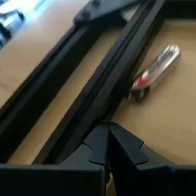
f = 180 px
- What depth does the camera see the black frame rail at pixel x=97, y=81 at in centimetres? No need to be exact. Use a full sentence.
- The camera sees the black frame rail at pixel x=97, y=81 at a depth of 13 cm.
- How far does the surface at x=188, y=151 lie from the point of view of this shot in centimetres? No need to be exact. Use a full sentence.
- Looking through the camera, the surface at x=188, y=151 is about 9 cm away.
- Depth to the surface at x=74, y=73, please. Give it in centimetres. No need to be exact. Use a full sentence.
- The surface at x=74, y=73 is at a depth of 16 cm.
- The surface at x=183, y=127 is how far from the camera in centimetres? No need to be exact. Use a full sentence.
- The picture puts the surface at x=183, y=127 at a depth of 10 cm.
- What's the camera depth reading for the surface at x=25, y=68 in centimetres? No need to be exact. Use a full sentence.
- From the lens, the surface at x=25, y=68 is about 18 cm away.
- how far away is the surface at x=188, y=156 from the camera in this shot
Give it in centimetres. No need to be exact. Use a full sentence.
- Seen from the camera, the surface at x=188, y=156 lies at a depth of 9 cm.
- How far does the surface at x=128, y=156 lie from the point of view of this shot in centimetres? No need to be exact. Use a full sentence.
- The surface at x=128, y=156 is at a depth of 7 cm.
